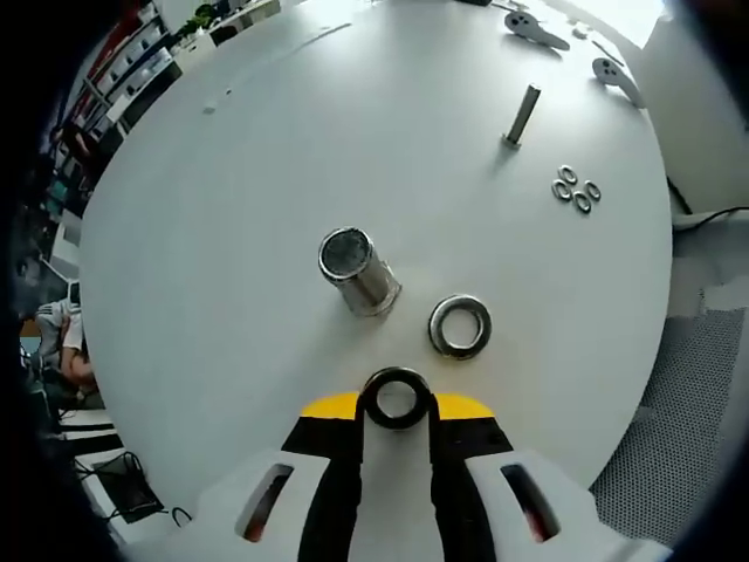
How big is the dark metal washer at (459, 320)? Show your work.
True span ≈ 3.4 cm
Edge pixels: (459, 295), (459, 358)
Span in pixels = 358 - 295 = 63 px
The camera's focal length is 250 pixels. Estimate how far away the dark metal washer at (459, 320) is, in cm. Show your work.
Distance from the camera = focal length × true span / span in pixels = 250 × 3.4 / 63 = 13.5 cm
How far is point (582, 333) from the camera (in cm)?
12.4
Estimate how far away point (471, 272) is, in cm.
13.6
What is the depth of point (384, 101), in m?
0.172
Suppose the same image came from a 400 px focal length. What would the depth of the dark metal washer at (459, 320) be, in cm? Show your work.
Distance from the camera = focal length × true span / span in pixels = 400 × 3.4 / 63 = 21.6 cm
